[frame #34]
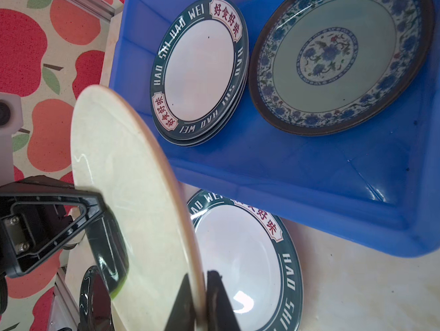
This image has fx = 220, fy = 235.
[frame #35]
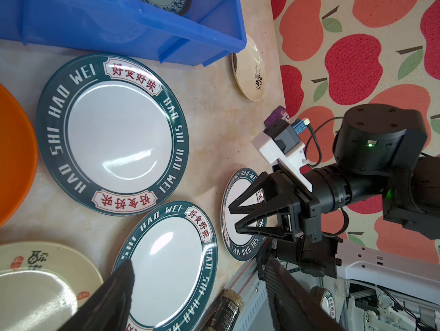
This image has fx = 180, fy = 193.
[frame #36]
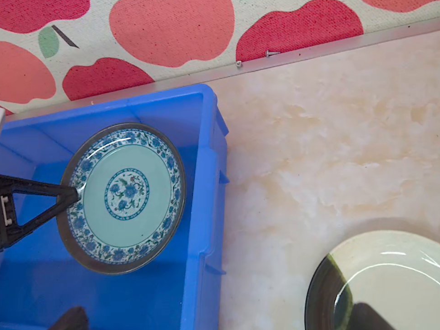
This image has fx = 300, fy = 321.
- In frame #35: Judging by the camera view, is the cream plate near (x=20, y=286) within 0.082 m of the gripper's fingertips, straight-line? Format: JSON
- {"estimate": false}
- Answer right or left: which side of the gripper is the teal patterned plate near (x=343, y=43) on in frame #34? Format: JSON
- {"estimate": "right"}
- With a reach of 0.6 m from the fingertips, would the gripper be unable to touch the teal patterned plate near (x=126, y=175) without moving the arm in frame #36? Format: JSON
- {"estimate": false}
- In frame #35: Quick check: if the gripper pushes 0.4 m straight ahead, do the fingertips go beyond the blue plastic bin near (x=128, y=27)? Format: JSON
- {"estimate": true}
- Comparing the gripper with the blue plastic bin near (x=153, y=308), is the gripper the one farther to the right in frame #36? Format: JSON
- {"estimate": true}
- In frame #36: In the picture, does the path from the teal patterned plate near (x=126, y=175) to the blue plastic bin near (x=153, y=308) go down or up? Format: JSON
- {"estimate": "down"}
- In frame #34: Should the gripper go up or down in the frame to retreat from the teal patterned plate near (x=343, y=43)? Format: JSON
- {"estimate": "down"}
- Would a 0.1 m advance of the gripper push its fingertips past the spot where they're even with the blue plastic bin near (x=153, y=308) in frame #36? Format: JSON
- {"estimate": false}
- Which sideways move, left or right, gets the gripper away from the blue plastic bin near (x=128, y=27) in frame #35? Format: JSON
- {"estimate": "right"}
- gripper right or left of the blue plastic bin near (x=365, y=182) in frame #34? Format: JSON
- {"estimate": "left"}
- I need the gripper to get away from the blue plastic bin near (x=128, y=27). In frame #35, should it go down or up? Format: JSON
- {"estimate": "down"}
